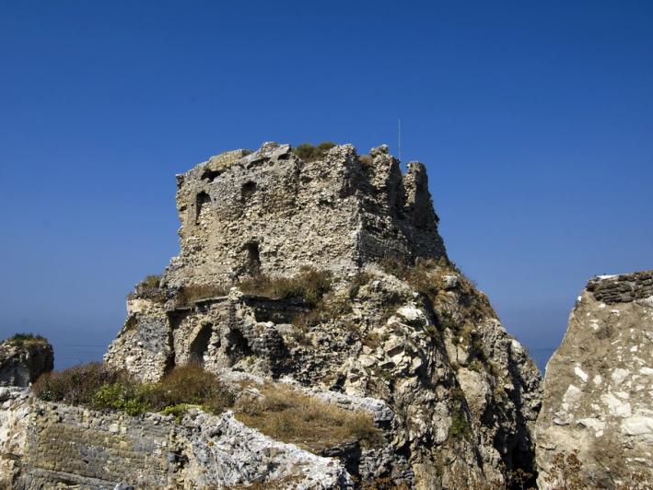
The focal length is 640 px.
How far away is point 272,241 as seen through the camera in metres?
22.4

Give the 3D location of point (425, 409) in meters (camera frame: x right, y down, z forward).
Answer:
(2.64, 4.41, 17.14)

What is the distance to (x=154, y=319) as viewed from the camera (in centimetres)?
2228

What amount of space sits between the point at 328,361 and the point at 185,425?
20.0ft

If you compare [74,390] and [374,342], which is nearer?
[74,390]

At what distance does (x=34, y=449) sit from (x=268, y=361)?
6.02m

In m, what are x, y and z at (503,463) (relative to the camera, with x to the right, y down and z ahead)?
(5.04, 6.24, 18.26)

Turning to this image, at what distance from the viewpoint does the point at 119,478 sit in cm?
1239

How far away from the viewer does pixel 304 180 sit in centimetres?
2249

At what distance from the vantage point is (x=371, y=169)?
75.0ft

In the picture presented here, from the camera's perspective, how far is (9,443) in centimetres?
1412

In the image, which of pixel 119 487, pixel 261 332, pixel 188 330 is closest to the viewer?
pixel 119 487

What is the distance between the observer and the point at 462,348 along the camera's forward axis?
2001 cm

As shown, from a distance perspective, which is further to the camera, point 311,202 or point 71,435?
point 311,202

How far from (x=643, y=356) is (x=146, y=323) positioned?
19105 millimetres

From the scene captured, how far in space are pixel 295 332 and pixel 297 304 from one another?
1.35m

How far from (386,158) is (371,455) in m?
13.4

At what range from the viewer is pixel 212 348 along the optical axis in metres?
19.0

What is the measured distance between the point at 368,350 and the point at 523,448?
6.53m

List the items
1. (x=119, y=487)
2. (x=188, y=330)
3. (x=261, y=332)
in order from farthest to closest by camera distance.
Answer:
(x=188, y=330) > (x=261, y=332) > (x=119, y=487)

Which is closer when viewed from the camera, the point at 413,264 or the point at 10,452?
the point at 10,452

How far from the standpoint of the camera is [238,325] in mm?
18179

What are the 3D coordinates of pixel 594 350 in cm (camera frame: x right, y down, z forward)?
(250, 98, 599)
